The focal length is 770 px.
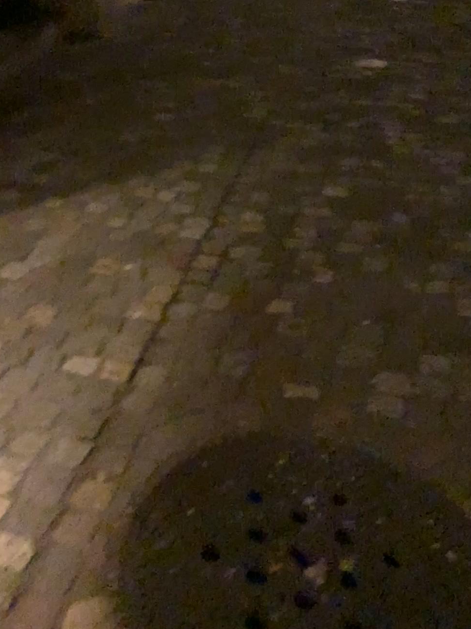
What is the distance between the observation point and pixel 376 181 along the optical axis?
3108mm

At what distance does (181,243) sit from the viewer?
261 centimetres

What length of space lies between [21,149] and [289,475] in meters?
2.10

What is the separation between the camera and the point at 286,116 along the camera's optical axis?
148 inches

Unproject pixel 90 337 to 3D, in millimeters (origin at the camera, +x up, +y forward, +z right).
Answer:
(-63, 2133, -399)

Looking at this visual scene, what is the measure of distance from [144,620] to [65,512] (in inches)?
12.3

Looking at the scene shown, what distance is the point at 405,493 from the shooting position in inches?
66.8

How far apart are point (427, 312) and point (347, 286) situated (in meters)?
0.25

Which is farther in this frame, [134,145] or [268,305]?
[134,145]

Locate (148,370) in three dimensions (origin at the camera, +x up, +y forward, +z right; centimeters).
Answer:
(-14, 204, -23)

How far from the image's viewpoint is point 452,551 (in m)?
1.56

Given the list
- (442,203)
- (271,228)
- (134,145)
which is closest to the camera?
(271,228)

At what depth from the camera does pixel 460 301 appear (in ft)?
7.62

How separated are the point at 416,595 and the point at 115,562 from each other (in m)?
0.57

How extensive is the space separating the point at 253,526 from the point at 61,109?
2.66 meters

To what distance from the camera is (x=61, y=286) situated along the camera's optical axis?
2.34 meters

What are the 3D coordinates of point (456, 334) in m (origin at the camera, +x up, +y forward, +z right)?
(-0.05, 2.19, 0.62)

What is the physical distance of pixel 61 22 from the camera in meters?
4.57

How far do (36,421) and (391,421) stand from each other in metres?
0.85

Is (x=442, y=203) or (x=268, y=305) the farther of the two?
(x=442, y=203)

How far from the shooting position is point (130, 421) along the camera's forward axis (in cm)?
187

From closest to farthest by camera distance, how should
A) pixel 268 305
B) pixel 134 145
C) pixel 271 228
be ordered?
pixel 268 305 < pixel 271 228 < pixel 134 145

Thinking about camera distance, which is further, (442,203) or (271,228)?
(442,203)
